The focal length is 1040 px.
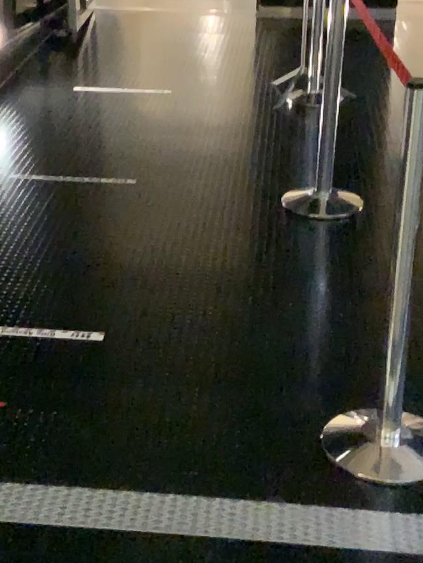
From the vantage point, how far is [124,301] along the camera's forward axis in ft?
12.0

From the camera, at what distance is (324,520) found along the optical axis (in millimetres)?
2543

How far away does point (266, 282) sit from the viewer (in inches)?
148

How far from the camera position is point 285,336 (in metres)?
3.42

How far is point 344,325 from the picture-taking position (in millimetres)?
3468

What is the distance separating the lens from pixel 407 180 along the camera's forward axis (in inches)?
98.8

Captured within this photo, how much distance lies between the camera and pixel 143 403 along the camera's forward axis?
304cm

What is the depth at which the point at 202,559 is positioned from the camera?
2431mm
